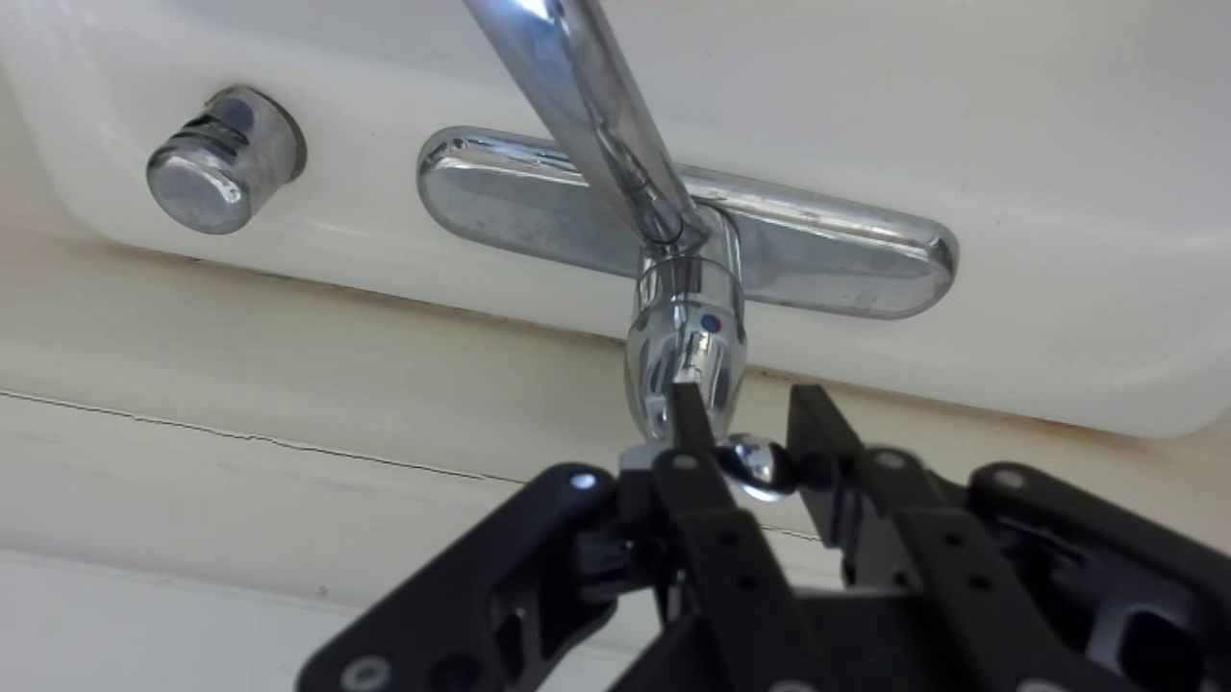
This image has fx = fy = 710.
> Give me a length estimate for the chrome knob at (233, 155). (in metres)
0.067 m.
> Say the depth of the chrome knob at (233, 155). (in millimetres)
290 mm.
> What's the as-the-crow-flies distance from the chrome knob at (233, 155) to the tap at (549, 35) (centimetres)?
19.0 cm.
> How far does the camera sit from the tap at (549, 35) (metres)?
0.164 m.
